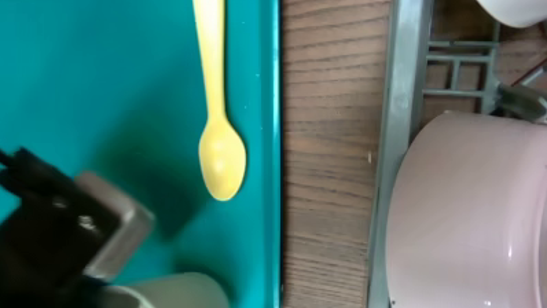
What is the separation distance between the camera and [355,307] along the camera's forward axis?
1.024 feet

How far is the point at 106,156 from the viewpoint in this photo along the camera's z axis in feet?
1.118

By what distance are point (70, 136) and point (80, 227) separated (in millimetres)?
164

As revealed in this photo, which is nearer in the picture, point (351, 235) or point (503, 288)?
point (503, 288)

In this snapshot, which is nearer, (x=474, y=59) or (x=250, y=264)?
(x=474, y=59)

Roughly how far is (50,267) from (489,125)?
19.7 cm

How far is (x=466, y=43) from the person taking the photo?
22.9cm

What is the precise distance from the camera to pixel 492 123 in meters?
0.181

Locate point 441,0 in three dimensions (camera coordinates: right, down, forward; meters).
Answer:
(0.093, -0.085, 0.253)

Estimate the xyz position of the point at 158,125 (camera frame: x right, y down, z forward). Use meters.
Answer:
(-0.083, -0.020, 0.322)

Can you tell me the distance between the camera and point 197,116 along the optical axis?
312 mm

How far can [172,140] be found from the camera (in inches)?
12.65

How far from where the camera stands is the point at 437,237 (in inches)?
6.28

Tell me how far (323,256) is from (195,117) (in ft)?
0.433

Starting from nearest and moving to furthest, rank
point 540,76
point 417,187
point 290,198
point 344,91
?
point 417,187 < point 540,76 < point 344,91 < point 290,198

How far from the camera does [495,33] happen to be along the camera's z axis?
9.46 inches

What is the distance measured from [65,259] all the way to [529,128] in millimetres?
204

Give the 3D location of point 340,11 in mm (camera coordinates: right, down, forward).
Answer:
(40, -86, 275)

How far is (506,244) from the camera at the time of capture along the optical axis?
0.148 m

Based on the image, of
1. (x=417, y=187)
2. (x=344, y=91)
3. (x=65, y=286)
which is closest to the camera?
(x=417, y=187)

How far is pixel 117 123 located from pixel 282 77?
0.427ft

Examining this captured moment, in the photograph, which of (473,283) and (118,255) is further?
(118,255)

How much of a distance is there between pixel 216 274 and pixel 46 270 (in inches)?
6.14
